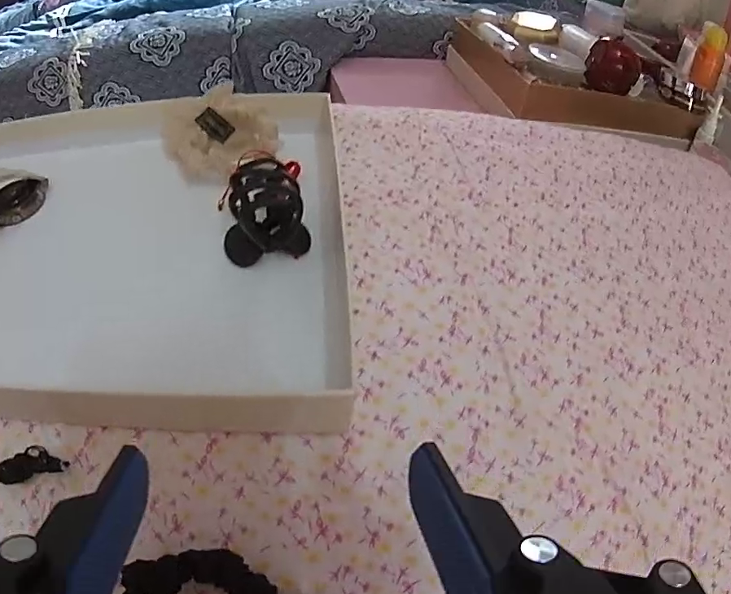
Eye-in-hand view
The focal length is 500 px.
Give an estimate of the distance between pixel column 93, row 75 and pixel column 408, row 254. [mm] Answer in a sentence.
The direct distance between pixel column 93, row 75 and pixel column 408, row 254 works out to 602 millimetres.
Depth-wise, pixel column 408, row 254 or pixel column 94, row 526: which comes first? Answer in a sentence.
From the camera's viewpoint, the closer of pixel column 408, row 254 and pixel column 94, row 526 is pixel column 94, row 526.
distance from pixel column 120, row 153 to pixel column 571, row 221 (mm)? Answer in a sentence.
The segment joining pixel column 120, row 153 and pixel column 571, row 221 has a length of 322 millimetres.
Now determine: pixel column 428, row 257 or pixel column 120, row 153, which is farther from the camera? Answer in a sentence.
Of pixel column 428, row 257 and pixel column 120, row 153, the one sitting further away is pixel column 120, row 153.
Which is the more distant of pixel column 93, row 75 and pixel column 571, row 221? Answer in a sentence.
When pixel column 93, row 75 and pixel column 571, row 221 are compared by camera distance, the farther is pixel column 93, row 75.
